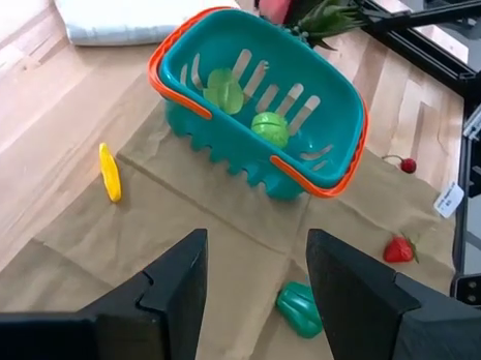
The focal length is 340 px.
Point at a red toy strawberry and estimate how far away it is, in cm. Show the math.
Position in the image: (399, 252)
Edge pixels: (385, 249), (415, 249)
Size in the image = 415 - 385 = 30 px
True size ≈ 3.6 cm
Depth = focal length × true size / size in the image = 340 × 3.6 / 30 = 40.8 cm
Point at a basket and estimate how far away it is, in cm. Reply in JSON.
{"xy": [294, 86], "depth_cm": 42.7}
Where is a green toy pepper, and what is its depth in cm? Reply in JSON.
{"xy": [296, 304], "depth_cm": 33.4}
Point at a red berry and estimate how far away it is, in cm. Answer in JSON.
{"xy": [409, 165], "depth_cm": 50.4}
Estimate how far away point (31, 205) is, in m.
0.31
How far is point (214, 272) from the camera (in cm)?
34.4
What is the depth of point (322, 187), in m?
0.33
